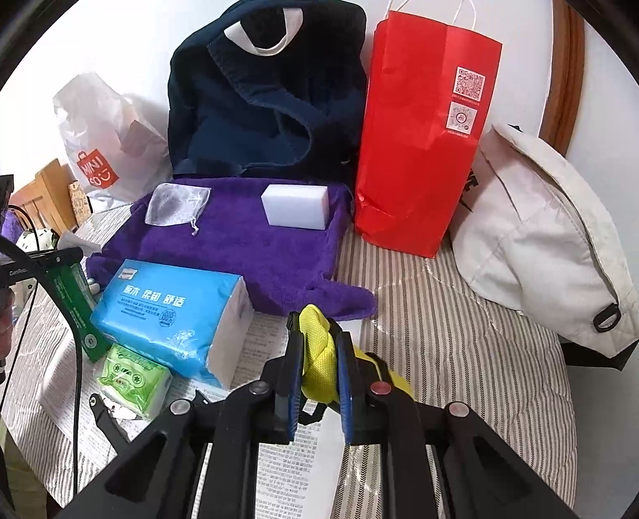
Operator: Work out how far the spot at pixel (x=197, y=190) is from the camera's viewpoint.
Robot: 39.2 centimeters
Operator: What's the depth to the spot at pixel (x=184, y=289)?
Robot: 19.9 centimeters
Operator: Let me know the depth of the spot at pixel (x=518, y=317).
Robot: 24.5 centimeters
Operator: What's the distance to the spot at pixel (x=295, y=253) from the camera position?
Robot: 30.8 centimeters
Operator: the depth at the spot at pixel (x=160, y=136)?
Robot: 43.2 centimeters
